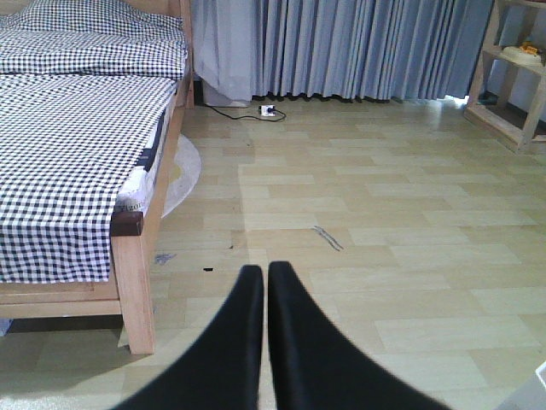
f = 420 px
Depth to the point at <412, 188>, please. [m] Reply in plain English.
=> Close to 2.12 metres.
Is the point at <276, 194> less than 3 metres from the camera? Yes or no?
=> Yes
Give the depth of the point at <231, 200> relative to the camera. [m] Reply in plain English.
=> It's 1.93 metres away.
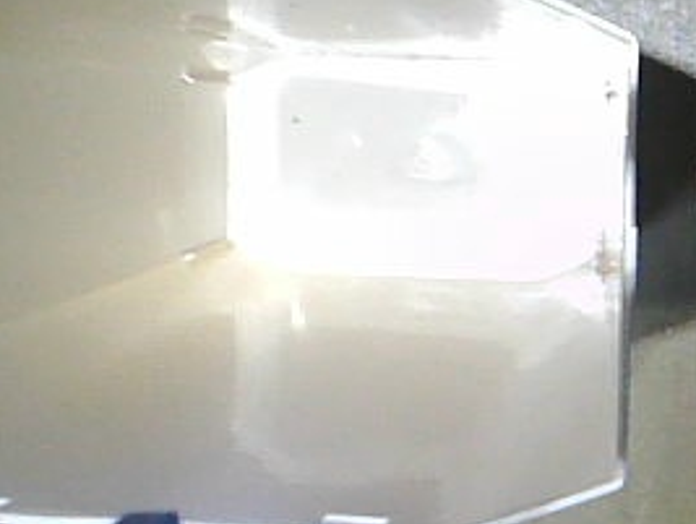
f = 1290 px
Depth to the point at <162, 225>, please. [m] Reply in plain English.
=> Close to 0.74 metres.
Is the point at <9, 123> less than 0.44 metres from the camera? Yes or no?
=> No
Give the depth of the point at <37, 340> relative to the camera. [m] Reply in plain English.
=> It's 0.60 metres away.
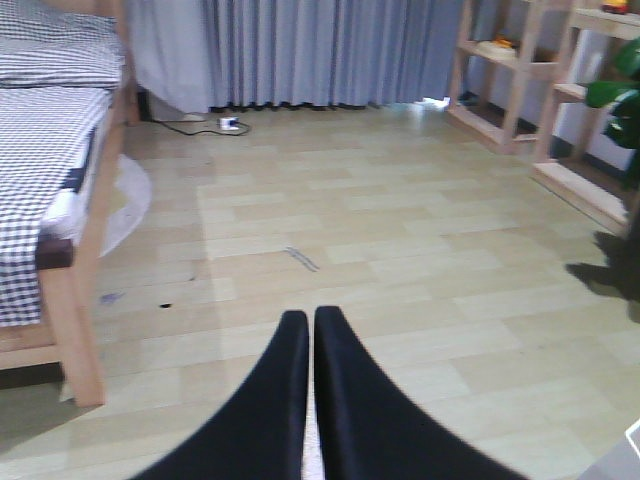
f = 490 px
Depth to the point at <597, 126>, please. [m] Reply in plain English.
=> Close to 2.48 metres.
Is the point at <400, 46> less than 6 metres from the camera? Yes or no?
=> Yes
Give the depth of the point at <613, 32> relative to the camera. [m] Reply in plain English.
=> It's 1.99 metres away.
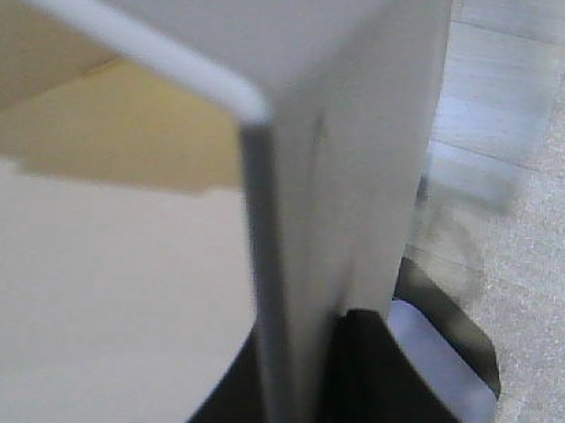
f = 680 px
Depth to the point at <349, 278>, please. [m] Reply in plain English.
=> Close to 0.13 metres.
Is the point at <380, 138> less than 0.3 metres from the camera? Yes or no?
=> Yes
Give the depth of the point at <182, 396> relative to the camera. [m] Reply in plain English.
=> It's 0.26 metres away.
